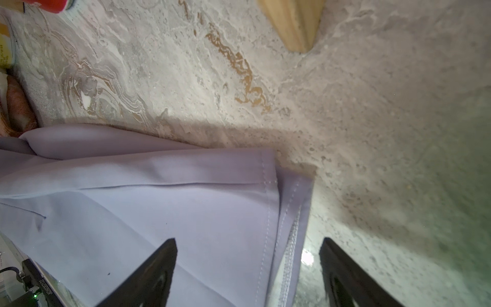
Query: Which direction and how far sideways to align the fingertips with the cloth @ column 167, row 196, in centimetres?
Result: 7.4 centimetres left
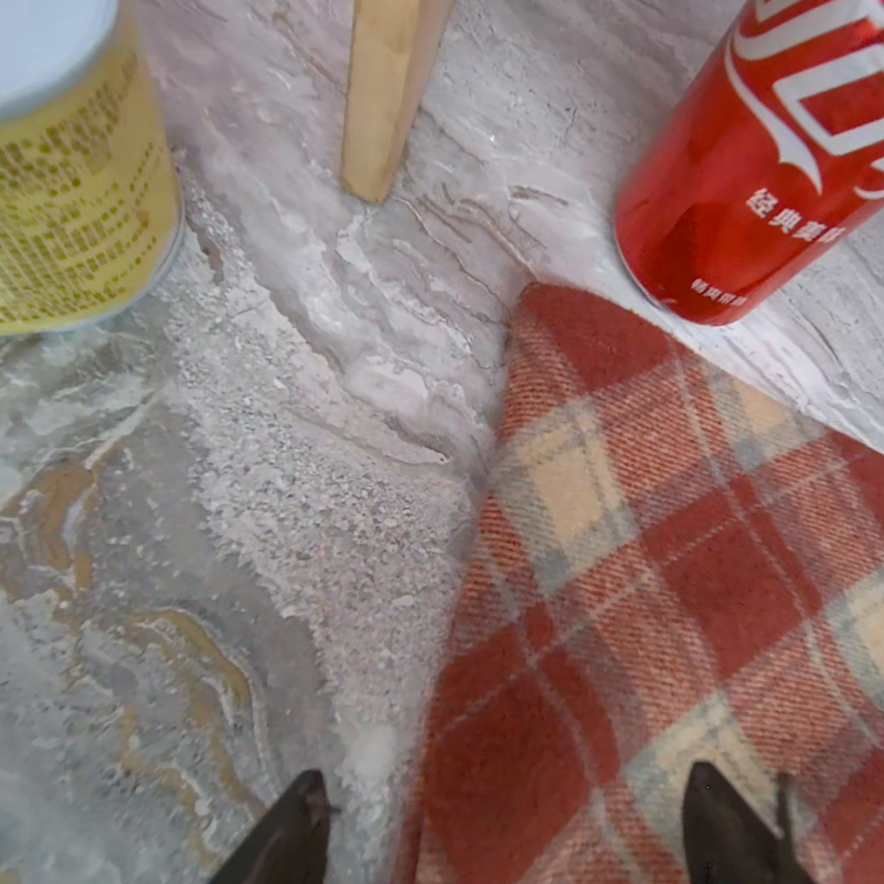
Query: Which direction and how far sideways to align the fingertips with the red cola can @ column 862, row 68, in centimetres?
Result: 7.9 centimetres right
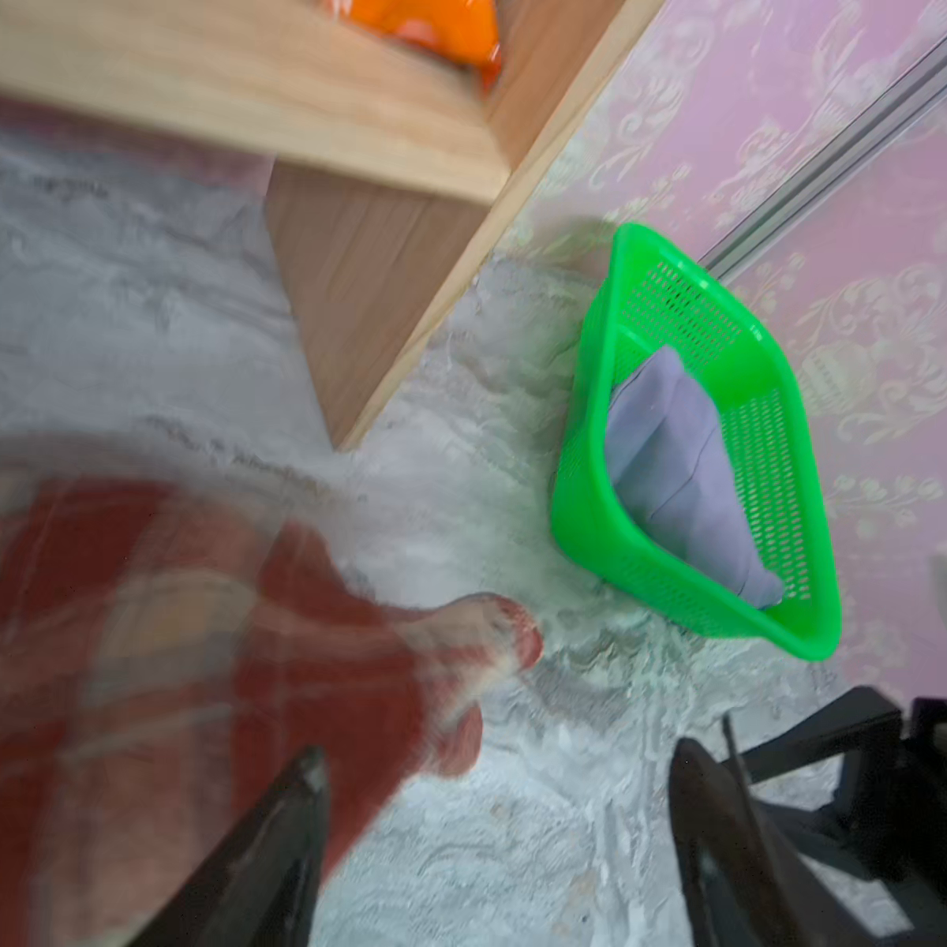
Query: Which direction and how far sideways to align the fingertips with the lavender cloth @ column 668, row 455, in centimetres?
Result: 13.1 centimetres right
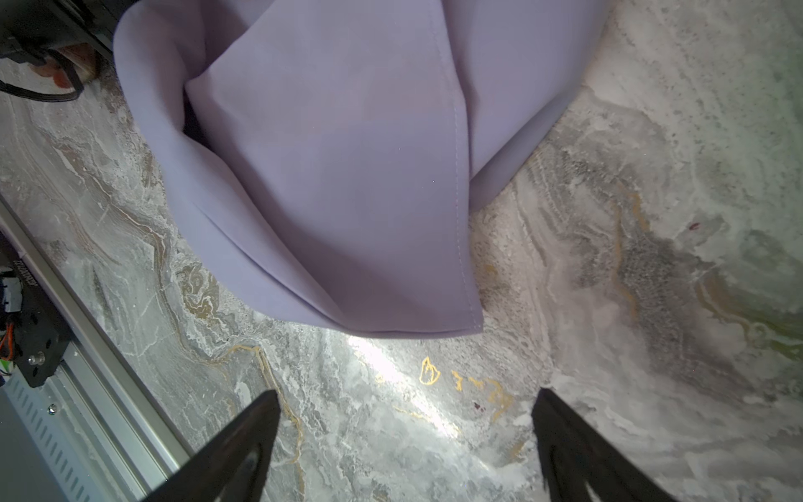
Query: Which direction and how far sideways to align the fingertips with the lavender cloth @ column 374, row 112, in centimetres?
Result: 1.6 centimetres left
